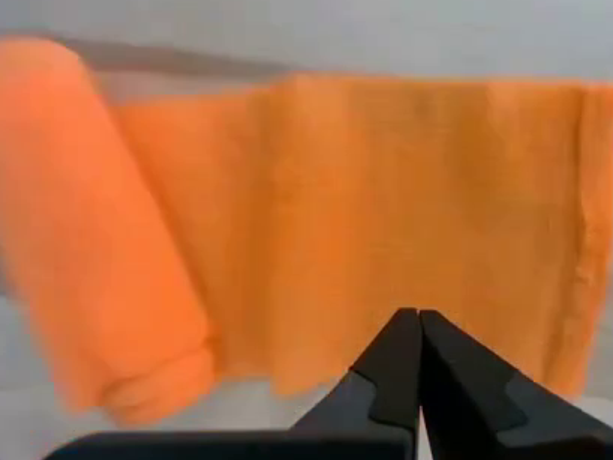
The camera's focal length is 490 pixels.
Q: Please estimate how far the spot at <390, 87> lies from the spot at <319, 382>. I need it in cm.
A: 10.2
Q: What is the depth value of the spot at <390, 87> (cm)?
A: 14.7
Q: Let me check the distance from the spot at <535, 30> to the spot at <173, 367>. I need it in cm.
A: 15.1
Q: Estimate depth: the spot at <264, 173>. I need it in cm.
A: 16.2
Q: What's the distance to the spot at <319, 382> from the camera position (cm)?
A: 17.1
